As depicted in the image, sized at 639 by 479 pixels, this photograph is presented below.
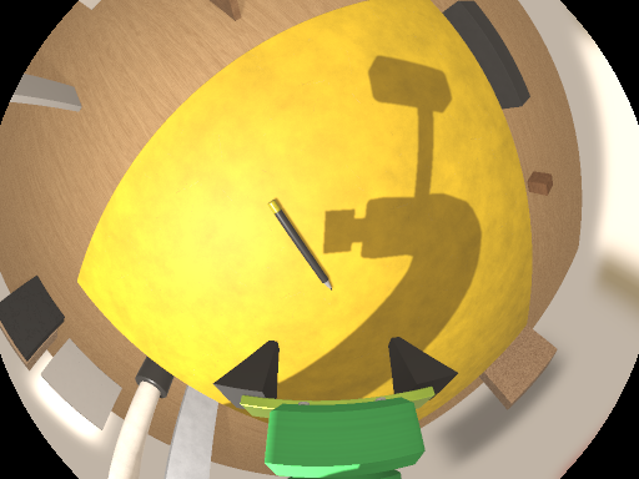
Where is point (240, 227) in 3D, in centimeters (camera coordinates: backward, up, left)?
(-25.2, 1.5, 10.0)

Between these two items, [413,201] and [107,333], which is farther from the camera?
[107,333]

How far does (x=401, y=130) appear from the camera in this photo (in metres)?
0.25

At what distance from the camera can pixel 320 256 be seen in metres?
0.28

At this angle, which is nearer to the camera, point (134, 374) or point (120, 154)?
point (120, 154)

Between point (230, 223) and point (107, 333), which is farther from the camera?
point (107, 333)

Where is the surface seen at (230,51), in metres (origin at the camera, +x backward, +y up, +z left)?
(-0.681, 0.927, 0.440)

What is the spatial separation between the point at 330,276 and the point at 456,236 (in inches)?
9.09

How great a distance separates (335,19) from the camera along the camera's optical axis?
0.591 feet

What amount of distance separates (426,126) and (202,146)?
304mm

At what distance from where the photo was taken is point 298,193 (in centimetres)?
25.2

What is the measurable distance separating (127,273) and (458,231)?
0.56 m

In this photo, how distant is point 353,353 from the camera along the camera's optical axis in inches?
13.92

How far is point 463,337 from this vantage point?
0.42 meters

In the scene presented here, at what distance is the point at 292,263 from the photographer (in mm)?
278

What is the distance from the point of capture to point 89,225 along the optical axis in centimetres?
76.4

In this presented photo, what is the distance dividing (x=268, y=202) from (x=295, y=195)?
1.30 inches
